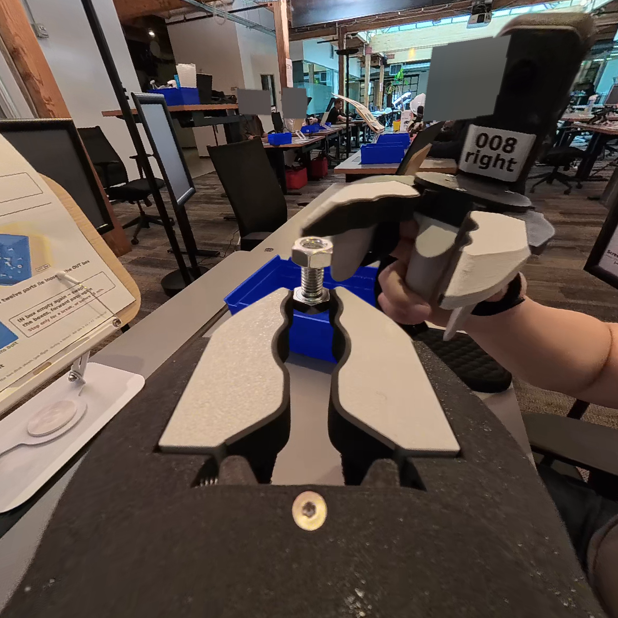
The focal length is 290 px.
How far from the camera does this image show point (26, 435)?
428 mm

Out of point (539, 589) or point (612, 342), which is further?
point (612, 342)

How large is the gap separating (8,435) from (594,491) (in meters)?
0.959

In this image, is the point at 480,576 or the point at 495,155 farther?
the point at 495,155

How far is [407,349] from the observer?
0.091 m

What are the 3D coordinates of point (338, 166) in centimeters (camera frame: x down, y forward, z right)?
(-99.0, 199.0, 21.3)

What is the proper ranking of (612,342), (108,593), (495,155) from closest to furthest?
(108,593)
(495,155)
(612,342)

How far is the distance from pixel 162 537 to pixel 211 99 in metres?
3.257

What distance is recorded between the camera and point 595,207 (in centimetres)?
312.6

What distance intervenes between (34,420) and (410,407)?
23.38 inches

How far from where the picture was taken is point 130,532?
0.153 ft

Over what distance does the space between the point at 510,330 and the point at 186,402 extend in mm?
323

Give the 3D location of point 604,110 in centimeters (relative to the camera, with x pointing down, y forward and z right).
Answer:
(-245.6, 350.7, 367.5)

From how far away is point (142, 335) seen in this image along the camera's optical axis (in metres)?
0.627

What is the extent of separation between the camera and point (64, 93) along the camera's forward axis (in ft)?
12.419

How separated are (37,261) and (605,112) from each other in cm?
557.9

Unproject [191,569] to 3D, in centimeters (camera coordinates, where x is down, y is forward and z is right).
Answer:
(3.9, 4.3, -1.7)

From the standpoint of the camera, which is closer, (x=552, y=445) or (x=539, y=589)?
(x=539, y=589)

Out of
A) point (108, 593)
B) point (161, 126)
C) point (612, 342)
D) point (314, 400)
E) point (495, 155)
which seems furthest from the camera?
point (161, 126)

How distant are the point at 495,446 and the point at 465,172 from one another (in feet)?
0.671

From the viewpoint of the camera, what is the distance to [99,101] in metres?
4.188

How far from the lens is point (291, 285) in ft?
2.324

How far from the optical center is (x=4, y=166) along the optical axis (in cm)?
36.0
